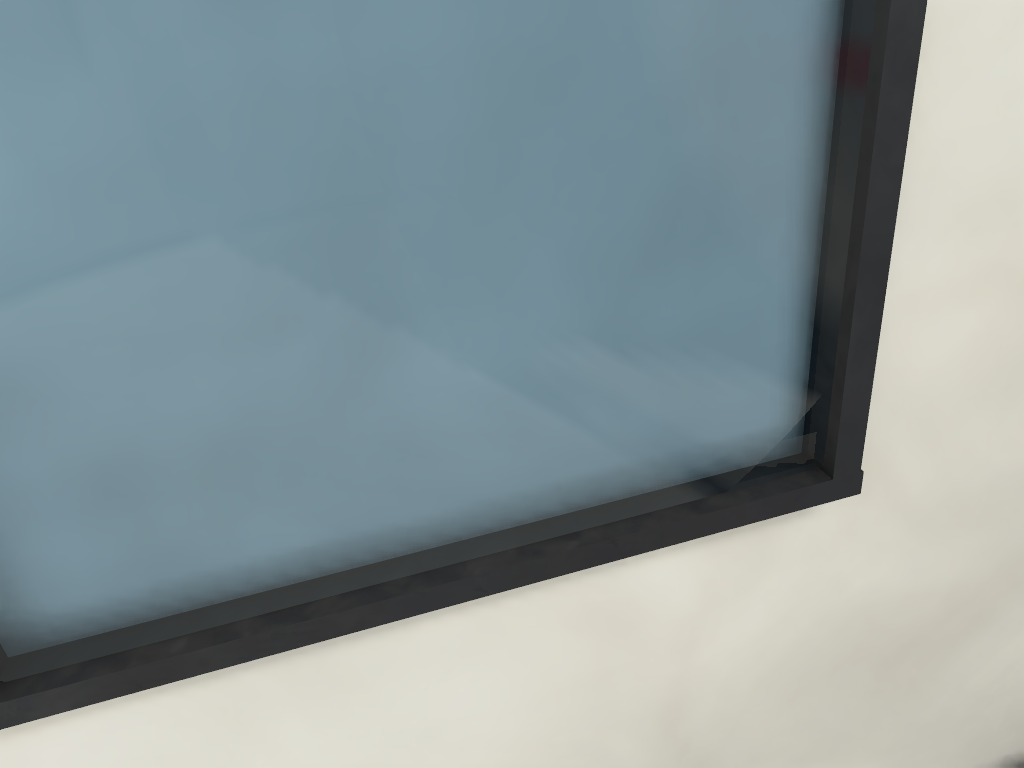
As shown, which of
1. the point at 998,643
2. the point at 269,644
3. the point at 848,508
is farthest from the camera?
the point at 998,643

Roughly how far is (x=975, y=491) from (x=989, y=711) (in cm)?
46.7

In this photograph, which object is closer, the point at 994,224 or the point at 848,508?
the point at 994,224

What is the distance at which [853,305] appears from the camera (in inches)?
26.82

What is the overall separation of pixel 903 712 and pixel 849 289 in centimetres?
74.5

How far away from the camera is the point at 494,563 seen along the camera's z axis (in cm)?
70.9

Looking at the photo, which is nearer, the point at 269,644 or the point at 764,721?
the point at 269,644

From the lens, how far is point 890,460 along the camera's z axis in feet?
2.838

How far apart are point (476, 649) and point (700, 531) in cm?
27.1

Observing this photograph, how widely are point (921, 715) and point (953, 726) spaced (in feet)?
0.280

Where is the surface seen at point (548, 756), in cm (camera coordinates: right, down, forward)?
(4.4, 45.2, 92.8)

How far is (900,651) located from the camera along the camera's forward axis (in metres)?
1.033

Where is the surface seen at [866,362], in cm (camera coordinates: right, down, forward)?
(33.1, -2.0, 71.4)

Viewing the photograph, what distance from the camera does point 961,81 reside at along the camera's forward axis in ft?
2.224

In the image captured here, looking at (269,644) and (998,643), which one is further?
(998,643)

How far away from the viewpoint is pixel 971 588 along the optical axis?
39.93 inches

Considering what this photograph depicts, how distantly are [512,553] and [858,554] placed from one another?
1.526 ft

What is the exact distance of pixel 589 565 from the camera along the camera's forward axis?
0.730 m

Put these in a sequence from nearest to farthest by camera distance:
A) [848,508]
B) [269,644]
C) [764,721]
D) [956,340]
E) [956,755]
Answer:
1. [269,644]
2. [956,340]
3. [848,508]
4. [764,721]
5. [956,755]

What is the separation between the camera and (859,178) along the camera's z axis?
0.639 meters

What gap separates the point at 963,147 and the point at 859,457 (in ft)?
1.005

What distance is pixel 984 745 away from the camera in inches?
47.52

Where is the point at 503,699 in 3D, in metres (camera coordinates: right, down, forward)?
(-0.010, 0.356, 0.863)
